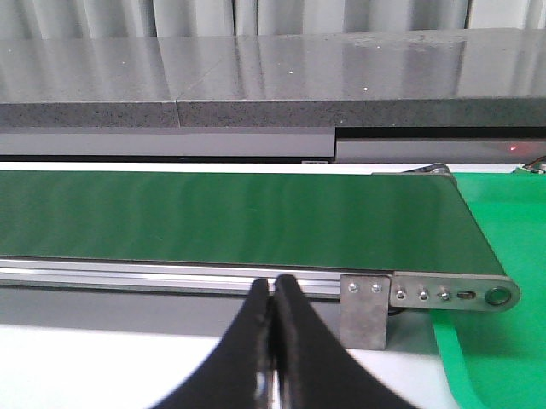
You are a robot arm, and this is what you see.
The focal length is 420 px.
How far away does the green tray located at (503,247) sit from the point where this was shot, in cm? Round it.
The green tray located at (503,247) sits about 42 cm away.
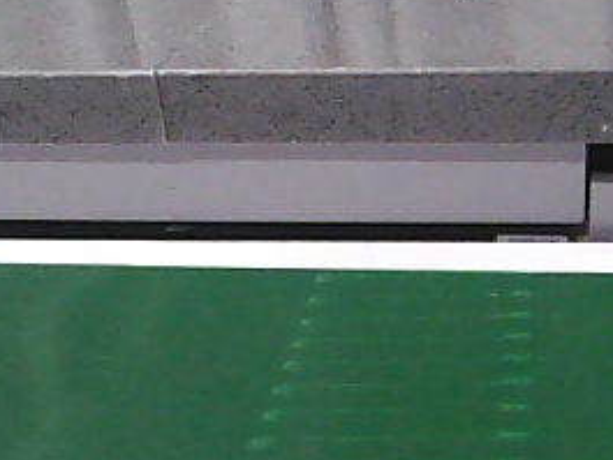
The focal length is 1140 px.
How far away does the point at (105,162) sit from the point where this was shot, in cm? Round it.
The point at (105,162) sits about 64 cm away.
